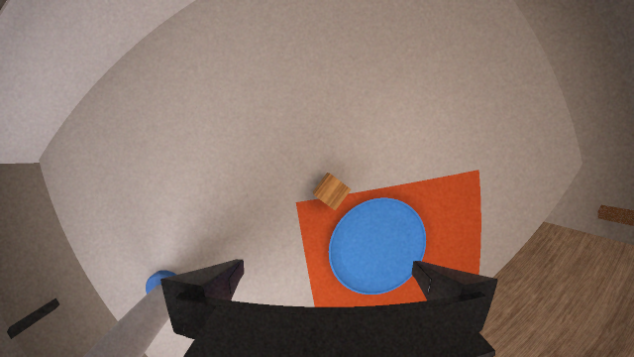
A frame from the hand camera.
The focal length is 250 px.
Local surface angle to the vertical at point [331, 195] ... 90°
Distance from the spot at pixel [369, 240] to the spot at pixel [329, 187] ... 11 cm
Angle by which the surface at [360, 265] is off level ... 0°
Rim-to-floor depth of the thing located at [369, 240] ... 1 cm
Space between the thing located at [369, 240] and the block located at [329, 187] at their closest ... 2 cm
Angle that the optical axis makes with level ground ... 85°
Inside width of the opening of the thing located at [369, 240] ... 16 cm
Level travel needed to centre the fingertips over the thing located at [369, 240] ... 12 cm
